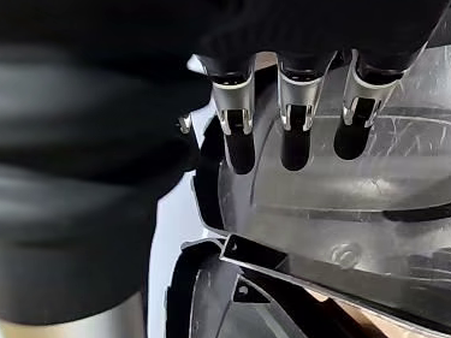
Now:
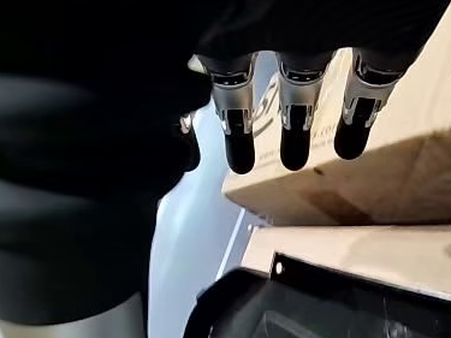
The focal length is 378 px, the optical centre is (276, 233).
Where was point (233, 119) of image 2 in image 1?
on the gripper
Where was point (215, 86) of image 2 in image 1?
on the gripper
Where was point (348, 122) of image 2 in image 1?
on the gripper
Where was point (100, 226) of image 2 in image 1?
on the gripper
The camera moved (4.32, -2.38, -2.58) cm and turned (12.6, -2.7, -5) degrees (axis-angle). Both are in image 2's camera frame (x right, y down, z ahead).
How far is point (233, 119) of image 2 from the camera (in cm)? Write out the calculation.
In image 1: it moves with the camera, so can't triangulate
Depth: about 15.1 cm
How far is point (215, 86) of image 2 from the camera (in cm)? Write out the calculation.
In image 1: it moves with the camera, so can't triangulate
Depth: about 13.3 cm
